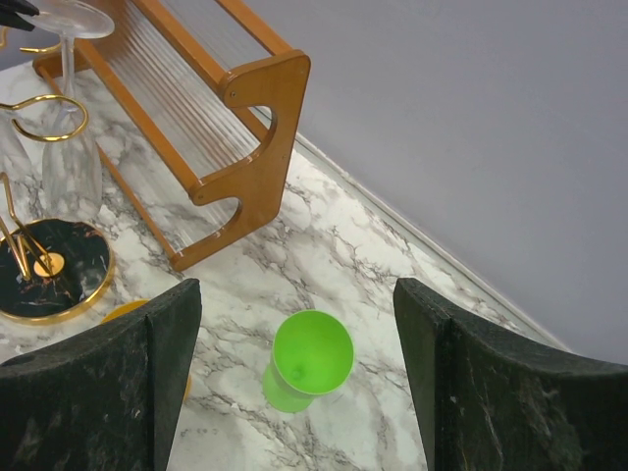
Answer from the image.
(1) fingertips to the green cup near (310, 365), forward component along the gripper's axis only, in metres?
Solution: roughly 0.097 m
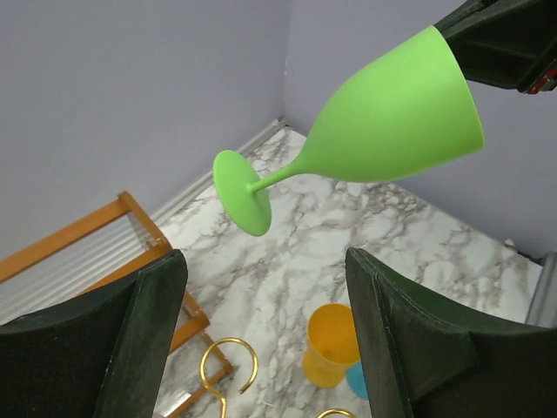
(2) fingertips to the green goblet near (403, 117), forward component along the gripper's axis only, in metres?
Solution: roughly 0.079 m
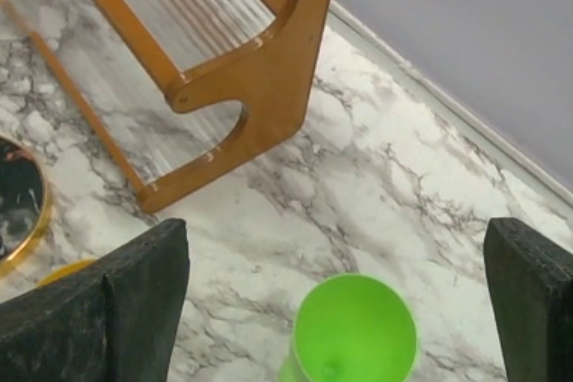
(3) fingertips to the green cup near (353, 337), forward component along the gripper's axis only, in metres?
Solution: roughly 0.102 m
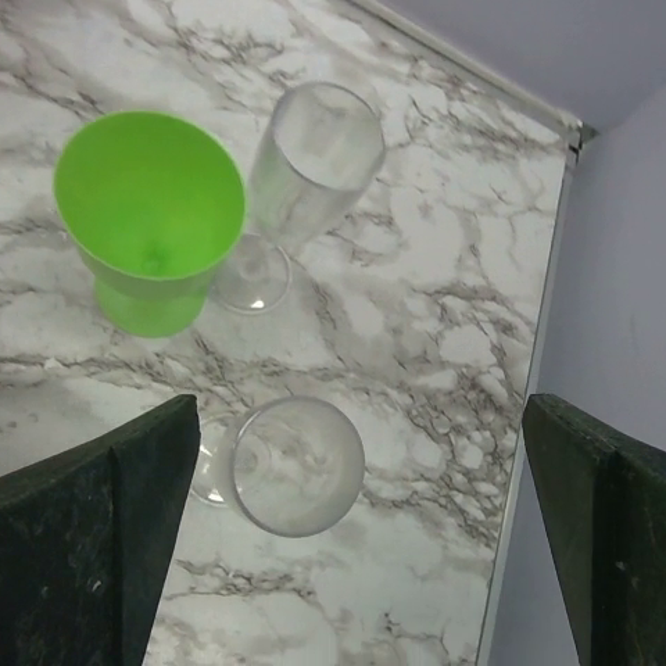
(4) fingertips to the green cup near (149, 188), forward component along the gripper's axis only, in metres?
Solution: roughly 0.171 m
